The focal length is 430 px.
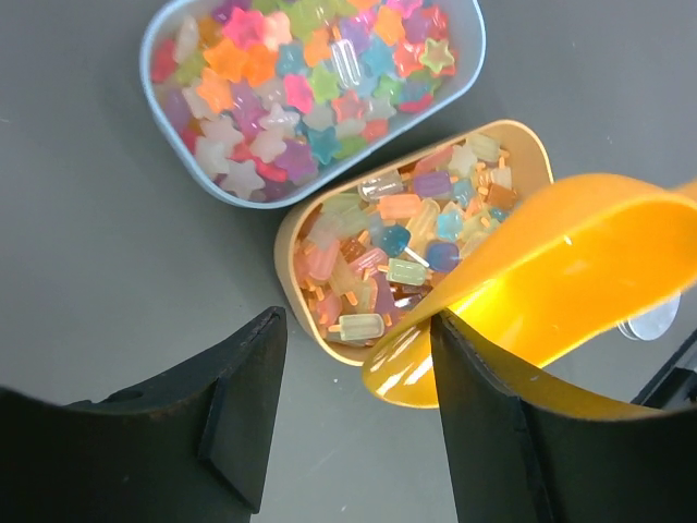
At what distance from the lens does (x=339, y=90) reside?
0.814 feet

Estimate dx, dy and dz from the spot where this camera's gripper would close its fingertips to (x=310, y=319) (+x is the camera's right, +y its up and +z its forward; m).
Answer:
(-0.023, -0.011, 0.073)

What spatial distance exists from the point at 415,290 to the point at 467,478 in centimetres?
18.0

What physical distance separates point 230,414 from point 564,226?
99mm

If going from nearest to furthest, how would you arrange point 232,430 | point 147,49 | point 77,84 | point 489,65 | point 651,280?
point 232,430 < point 651,280 < point 147,49 < point 77,84 < point 489,65

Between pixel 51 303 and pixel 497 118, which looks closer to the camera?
pixel 51 303

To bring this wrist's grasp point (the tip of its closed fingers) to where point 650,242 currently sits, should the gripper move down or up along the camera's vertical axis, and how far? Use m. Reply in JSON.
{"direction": "up", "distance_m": 0.026}

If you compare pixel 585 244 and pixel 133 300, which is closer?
pixel 585 244

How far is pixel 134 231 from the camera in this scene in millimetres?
222

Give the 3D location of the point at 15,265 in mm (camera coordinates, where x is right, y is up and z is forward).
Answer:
(-163, -1, 202)

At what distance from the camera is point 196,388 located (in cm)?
7.8

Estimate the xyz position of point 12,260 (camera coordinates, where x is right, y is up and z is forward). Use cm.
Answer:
(-16.4, 0.1, 20.1)

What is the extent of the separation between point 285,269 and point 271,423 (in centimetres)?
10.5

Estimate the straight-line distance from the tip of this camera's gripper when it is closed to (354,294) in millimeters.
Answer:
101

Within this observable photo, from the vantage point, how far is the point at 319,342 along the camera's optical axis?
0.225 meters

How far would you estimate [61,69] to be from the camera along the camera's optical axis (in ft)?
0.662

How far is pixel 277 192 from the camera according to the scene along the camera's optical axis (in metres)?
0.219

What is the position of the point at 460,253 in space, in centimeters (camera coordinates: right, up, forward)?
(7.3, 0.6, 29.3)

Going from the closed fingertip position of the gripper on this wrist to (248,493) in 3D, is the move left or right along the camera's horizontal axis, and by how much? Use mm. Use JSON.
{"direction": "left", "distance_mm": 26}

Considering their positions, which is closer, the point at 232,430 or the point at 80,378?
the point at 232,430

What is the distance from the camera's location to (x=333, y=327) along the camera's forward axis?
0.241m

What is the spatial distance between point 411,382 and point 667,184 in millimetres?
385

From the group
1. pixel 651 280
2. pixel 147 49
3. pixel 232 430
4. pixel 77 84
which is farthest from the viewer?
pixel 77 84

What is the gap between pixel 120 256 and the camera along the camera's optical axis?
0.220 m

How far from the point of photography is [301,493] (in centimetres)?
27.7

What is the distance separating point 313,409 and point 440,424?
10.5 centimetres

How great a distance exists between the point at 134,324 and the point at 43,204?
73mm
